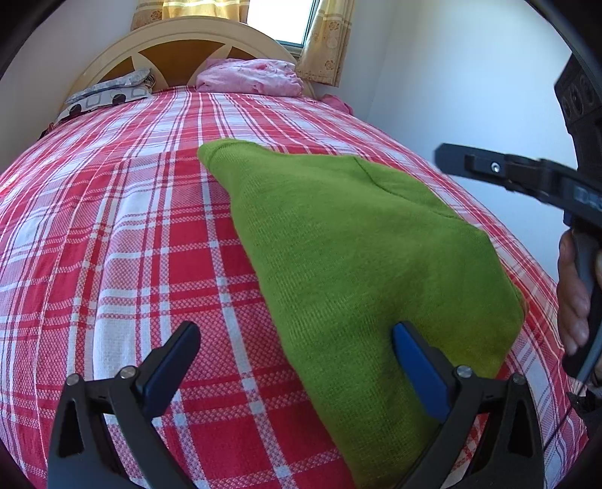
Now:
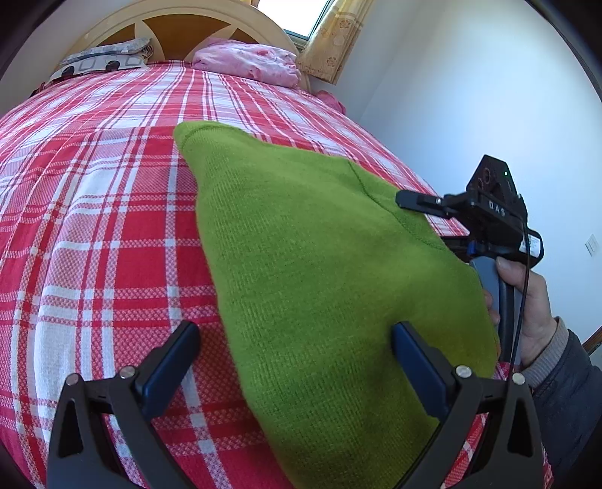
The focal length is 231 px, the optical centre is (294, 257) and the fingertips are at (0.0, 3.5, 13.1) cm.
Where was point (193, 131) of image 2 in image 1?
[215, 150]
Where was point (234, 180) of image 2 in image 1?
[256, 185]
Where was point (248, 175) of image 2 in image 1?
[267, 179]
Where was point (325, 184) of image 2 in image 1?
[337, 179]
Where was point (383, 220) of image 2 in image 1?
[393, 204]
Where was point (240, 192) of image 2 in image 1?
[263, 194]
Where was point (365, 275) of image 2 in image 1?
[378, 255]
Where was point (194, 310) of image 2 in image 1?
[241, 294]
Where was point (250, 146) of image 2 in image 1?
[268, 156]
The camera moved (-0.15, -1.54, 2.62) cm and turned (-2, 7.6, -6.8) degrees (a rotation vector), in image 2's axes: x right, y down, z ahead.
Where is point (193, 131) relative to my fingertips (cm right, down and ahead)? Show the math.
Same point in image 1: (215, 150)
Lens distortion: too large to triangulate
Depth by eye: about 16.0 cm
Right of the camera: about -8.4 cm
Down from the camera: about -10.5 cm
Offset = (right, down, depth) - fingertips = (-8.4, -10.5, 16.0) - (0.0, 3.5, 13.1) = (-8.4, -14.0, 2.9) cm
If I closed now, would that point be between the fingertips? no
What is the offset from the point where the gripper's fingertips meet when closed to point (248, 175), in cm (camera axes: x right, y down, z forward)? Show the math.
Same point in image 1: (267, 179)
Lens distortion: too large to triangulate
Depth by eye: about 12.8 cm
Right of the camera: about -2.7 cm
Down from the camera: about -4.8 cm
Offset = (right, down, depth) - fingertips = (-2.7, -4.8, 12.8) - (0.0, 3.5, 13.1) = (-2.7, -8.3, -0.3) cm
If I closed now, would that point be between the fingertips? no
